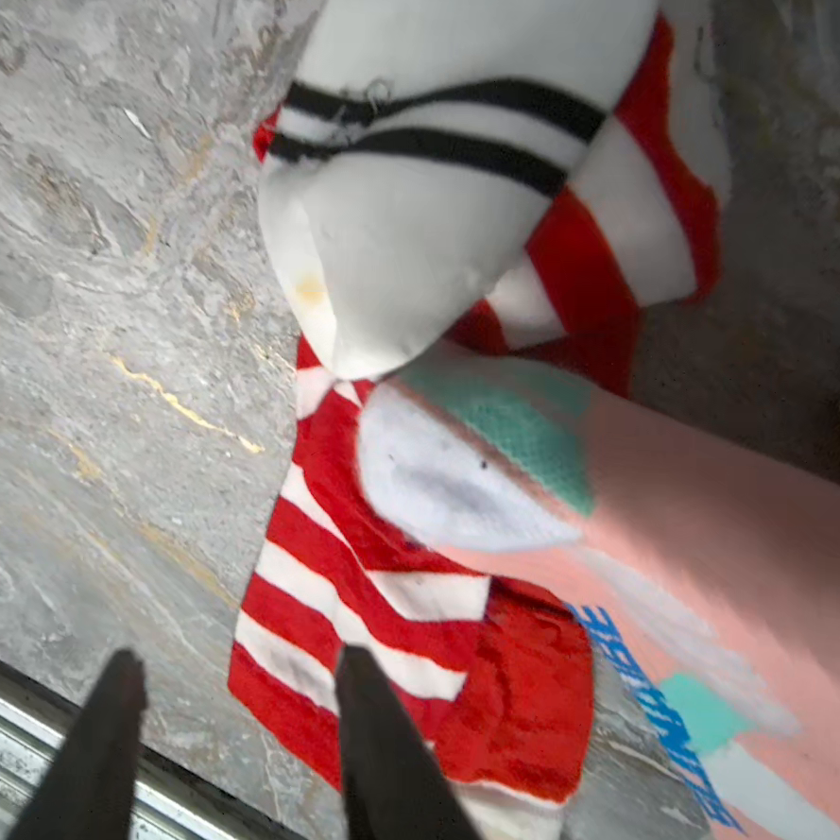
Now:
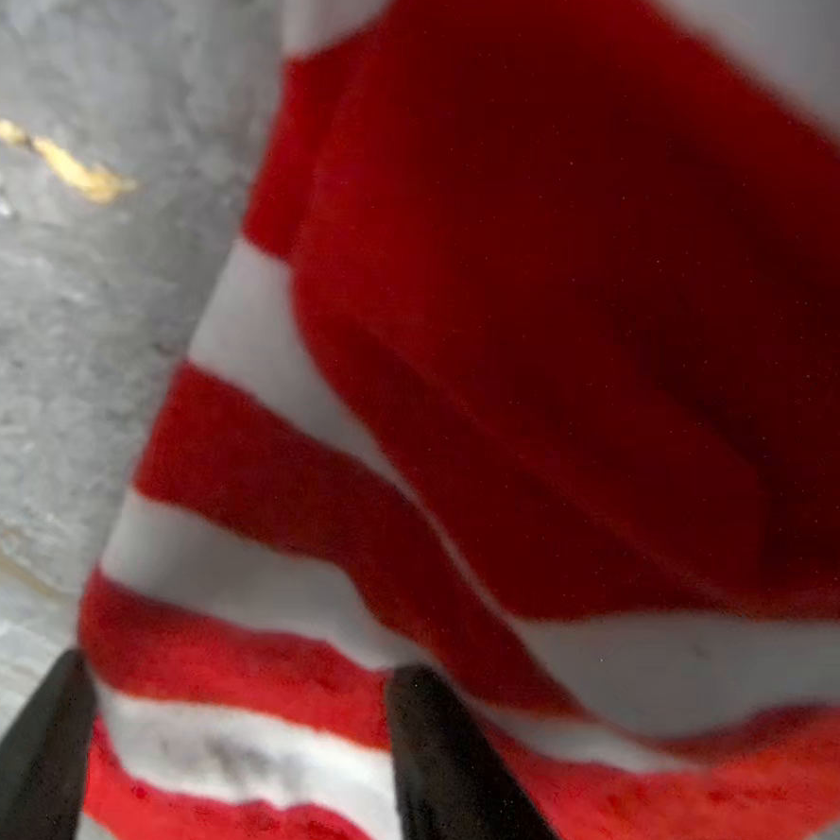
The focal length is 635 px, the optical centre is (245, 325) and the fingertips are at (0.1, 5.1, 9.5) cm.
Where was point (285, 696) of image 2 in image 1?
[315, 644]
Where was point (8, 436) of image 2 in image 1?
[222, 529]
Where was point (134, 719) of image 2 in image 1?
[262, 639]
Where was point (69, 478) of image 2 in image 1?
[241, 547]
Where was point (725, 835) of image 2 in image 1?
[538, 759]
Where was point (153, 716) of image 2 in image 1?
[269, 639]
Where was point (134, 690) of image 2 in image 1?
[263, 625]
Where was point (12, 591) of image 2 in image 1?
[217, 600]
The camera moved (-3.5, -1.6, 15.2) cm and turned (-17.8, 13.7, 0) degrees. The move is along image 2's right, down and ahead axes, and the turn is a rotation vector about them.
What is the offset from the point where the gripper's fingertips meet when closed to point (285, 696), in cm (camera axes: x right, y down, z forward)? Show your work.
Match in image 1: (315, 644)
Lens distortion: small, but non-square pixels can throw off triangulation
Depth by eye ≈ 8.9 cm
Right of the camera ≈ 0.6 cm
Down from the camera ≈ 4.9 cm
From the fingertips = (right, down, depth) − fingertips = (0.6, 4.9, 8.9) − (0.1, 5.1, 9.5) = (0.5, -0.2, -0.6) cm
Would closing now pinch that exact spot? yes
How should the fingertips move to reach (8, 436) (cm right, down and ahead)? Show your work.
Match in image 1: (222, 529)
Lens distortion: small, but non-square pixels can throw off triangulation
Depth by eye ≈ 7.6 cm
Right of the camera = (x − centre x) × depth / focal length = (8 − 245) × 7.6 / 635 = -2.8 cm
Down from the camera = (y − centre y) × depth / focal length = (436 − 325) × 7.6 / 635 = 1.3 cm
From the fingertips = (right, down, depth) − fingertips = (-2.8, 1.3, 7.6) − (0.1, 5.1, 9.5) = (-2.9, -3.8, -1.9) cm
Would closing now pinch that exact spot? no
